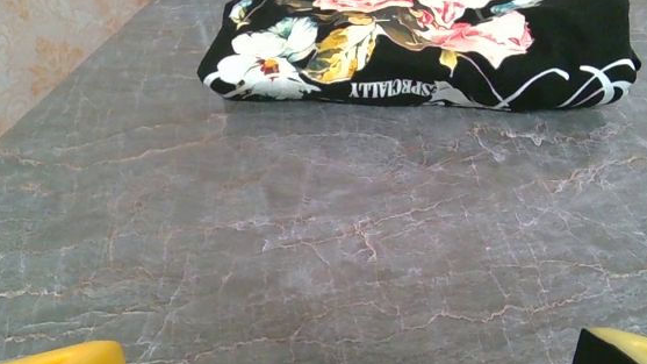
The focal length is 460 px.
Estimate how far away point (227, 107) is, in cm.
27.1
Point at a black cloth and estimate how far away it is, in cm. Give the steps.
Location: (373, 4)
Opposite edges: (227, 4), (627, 9)
Apparent span = sqrt((627 - 227)^2 + (9 - 4)^2) = 400 px
Real span: about 22.4 cm
Distance = focal length * real span / apparent span = 460 * 22.4 / 400 = 25.8 cm
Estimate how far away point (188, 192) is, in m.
0.229
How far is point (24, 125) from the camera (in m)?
0.271
